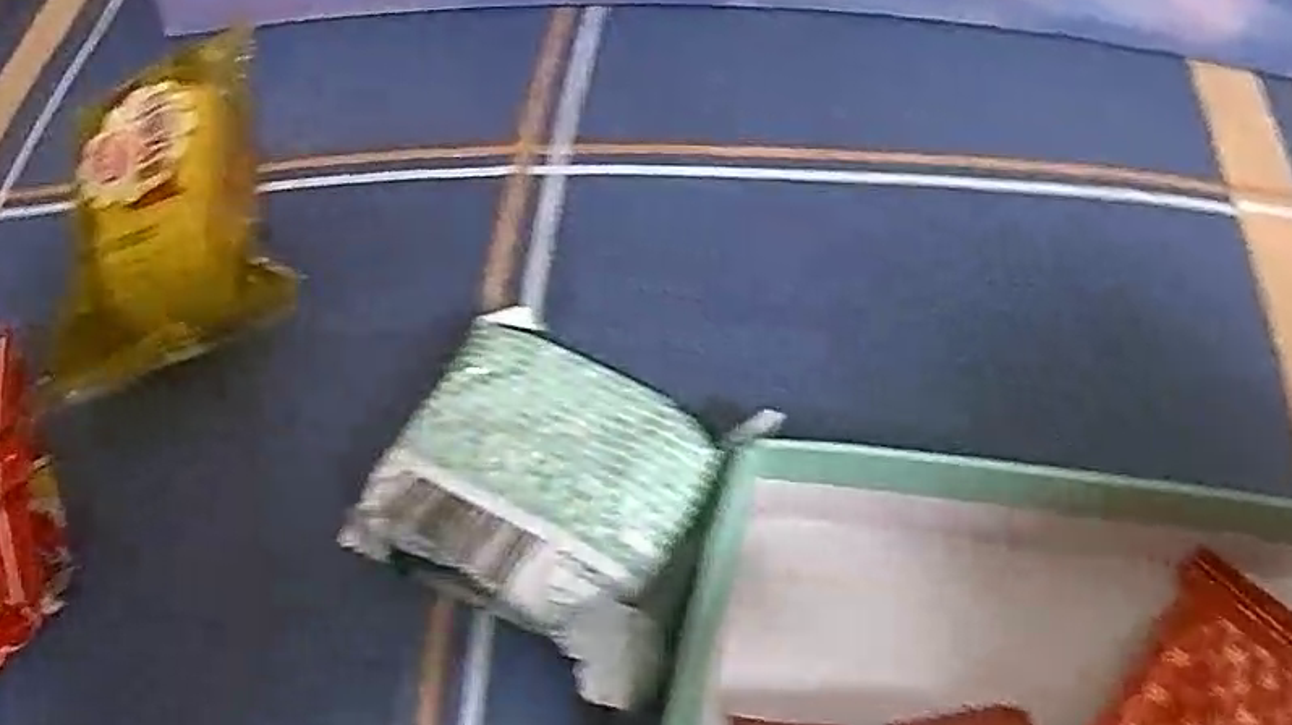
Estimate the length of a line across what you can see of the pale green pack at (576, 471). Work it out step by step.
Physical size ≈ 5.4 cm
Edges: (488, 611), (634, 380)
Size in the image = √((634 - 488)² + (611 - 380)²) = 273 px
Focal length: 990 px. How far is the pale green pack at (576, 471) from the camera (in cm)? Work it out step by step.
Distance = focal length · physical size / size in the image = 990 · 5.4 / 273 = 19.6 cm
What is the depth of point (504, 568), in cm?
17.7
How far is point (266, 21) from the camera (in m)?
0.280
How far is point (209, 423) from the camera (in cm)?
21.7
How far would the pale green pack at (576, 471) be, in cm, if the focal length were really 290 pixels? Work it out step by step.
Distance = focal length · physical size / size in the image = 290 · 5.4 / 273 = 5.7 cm
